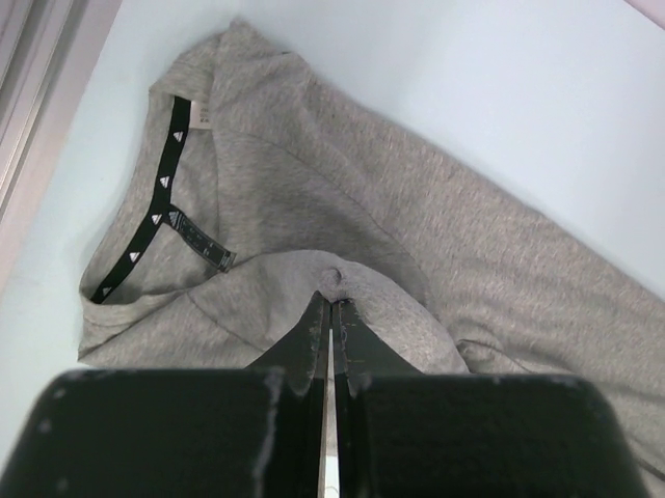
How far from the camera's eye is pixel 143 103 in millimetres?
267

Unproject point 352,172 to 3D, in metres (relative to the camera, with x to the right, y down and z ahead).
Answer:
(0.015, -0.053, 0.278)

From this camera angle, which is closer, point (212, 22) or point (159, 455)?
point (159, 455)

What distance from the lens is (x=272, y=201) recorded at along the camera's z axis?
0.275 m

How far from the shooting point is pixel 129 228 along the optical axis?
0.895 feet

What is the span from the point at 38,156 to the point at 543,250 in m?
0.372

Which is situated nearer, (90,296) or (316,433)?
(316,433)

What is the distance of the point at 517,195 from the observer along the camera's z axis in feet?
1.012

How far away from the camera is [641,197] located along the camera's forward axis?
12.69 inches

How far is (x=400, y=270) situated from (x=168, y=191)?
169 mm

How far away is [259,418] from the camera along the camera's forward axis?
32mm

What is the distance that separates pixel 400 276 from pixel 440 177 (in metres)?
0.076

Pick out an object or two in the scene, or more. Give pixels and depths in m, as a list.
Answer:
- grey t-shirt (343, 176): 0.277 m
- short black strip (202, 248): 0.268 m
- black neck tape (156, 197): 0.270 m
- pale tag (204, 111): 0.263 m

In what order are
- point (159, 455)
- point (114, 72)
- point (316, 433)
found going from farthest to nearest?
point (114, 72) → point (316, 433) → point (159, 455)

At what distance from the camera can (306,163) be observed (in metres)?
0.272

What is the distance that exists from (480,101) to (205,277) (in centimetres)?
23.7

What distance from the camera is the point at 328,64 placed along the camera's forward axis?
277mm

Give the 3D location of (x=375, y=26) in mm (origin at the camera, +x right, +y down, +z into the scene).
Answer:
(31, -154, 277)
